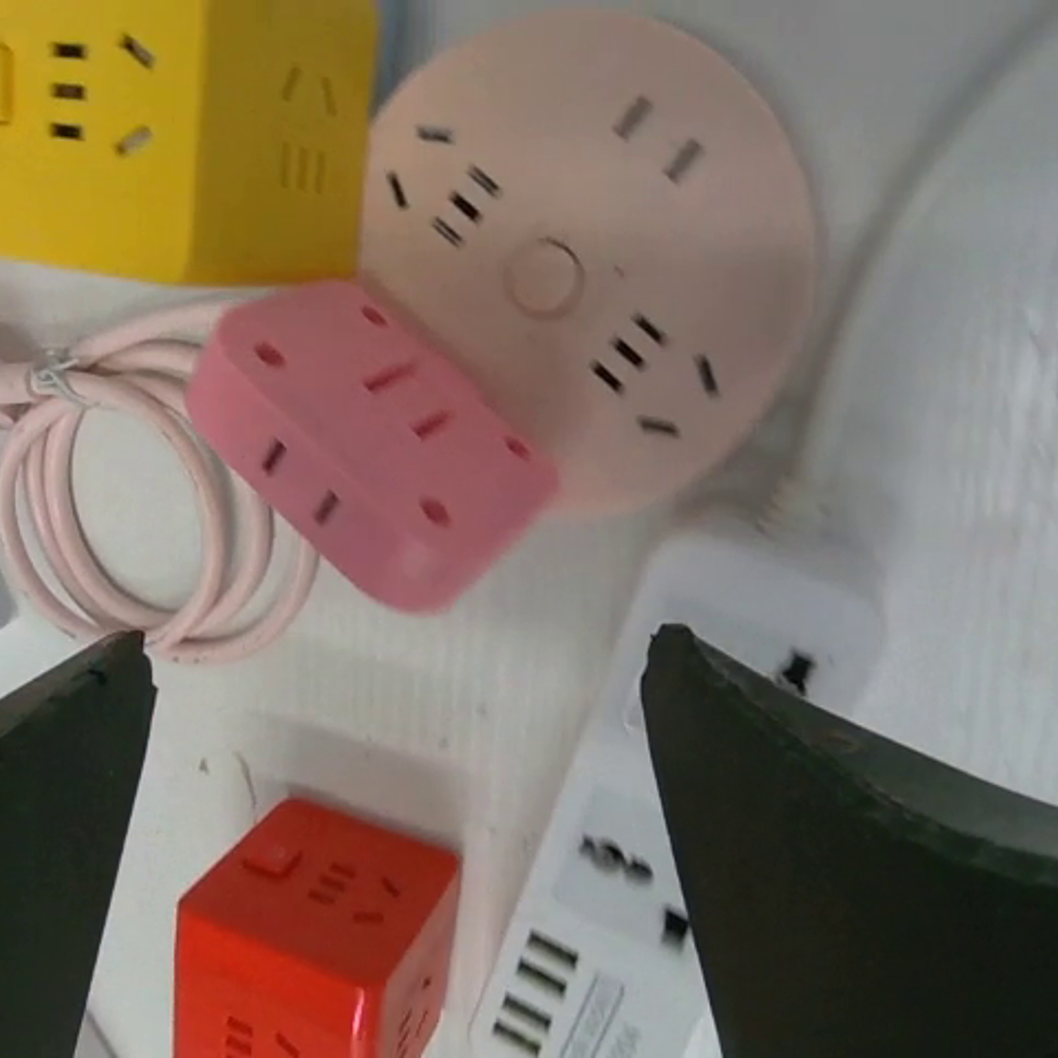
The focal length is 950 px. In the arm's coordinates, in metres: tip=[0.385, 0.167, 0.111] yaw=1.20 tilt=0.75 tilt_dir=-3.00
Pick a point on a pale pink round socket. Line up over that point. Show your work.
Pale pink round socket: at (594, 230)
Spot straight below the gripper: (415, 626)
Offset right in the image ≈ 0.015 m
Offset up in the image ≈ 0.066 m
Image right, in the arm's axes = (cos(yaw), sin(yaw)) = (cos(1.20), sin(1.20)) = (0.362, 0.932)
Image up, in the arm's axes = (-sin(yaw), cos(yaw)) = (-0.932, 0.362)
Move = offset right * image right + offset up * image up = 0.015 * (0.362, 0.932) + 0.066 * (-0.932, 0.362) = (-0.056, 0.038) m
New position = tip + move = (0.385, 0.167) + (-0.056, 0.038) = (0.329, 0.205) m
Length of the move = sqrt((-0.056)^2 + 0.038^2) = 0.068 m
Lined up before moving (within 0.02 m)? 0.068 >= 0.02, so no
